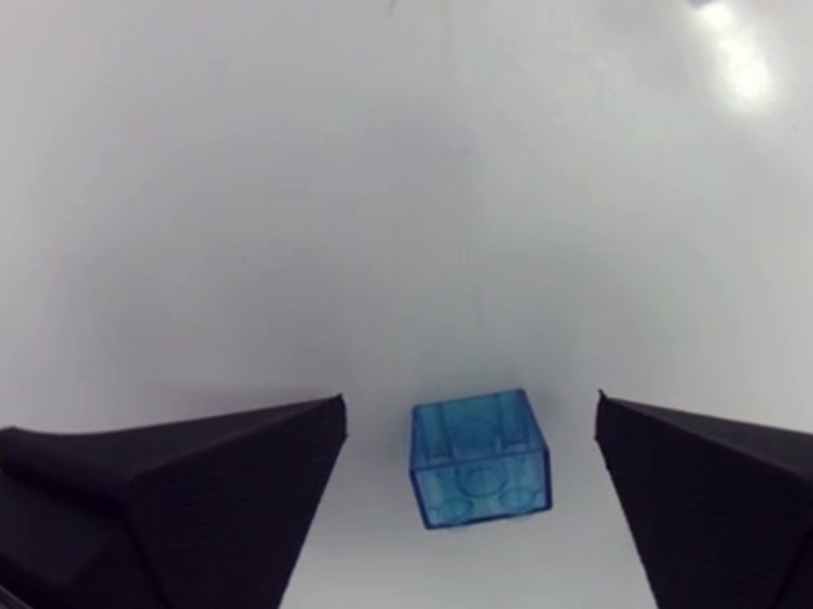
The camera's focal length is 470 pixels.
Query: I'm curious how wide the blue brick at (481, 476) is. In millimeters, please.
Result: Roughly 30 mm.
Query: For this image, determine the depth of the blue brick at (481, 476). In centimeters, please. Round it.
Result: Roughly 10 cm.
